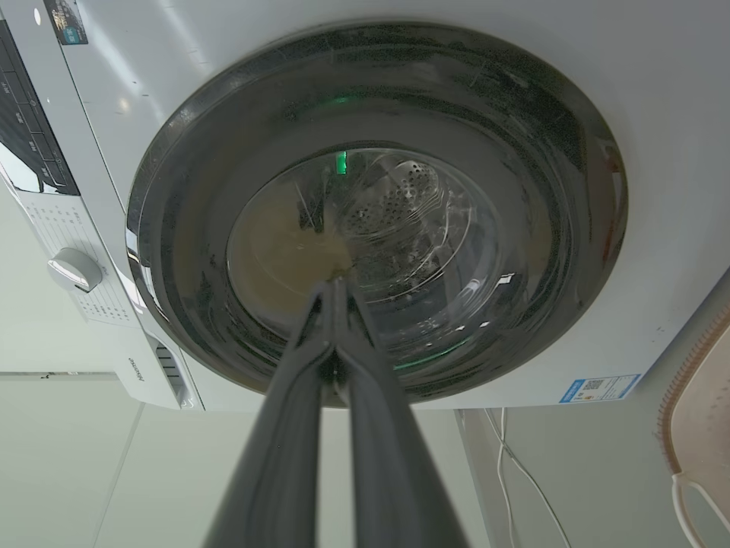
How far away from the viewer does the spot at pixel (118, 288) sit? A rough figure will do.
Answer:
44 centimetres
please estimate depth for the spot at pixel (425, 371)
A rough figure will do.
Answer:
53 centimetres
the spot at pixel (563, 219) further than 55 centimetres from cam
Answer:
nope
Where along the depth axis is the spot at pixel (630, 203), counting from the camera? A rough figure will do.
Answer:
41 centimetres
